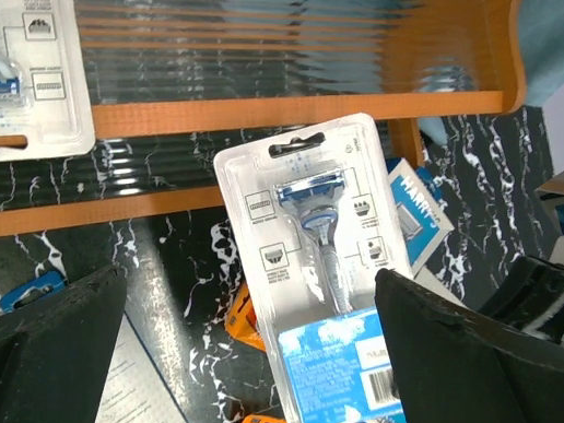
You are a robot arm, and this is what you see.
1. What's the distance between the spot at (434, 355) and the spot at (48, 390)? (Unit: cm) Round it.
9 cm
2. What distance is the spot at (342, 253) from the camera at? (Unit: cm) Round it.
27 cm
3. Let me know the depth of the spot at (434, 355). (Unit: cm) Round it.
10 cm
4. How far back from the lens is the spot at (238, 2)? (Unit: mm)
308 mm
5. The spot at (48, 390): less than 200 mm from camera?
yes
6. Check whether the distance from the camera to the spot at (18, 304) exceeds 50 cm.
no
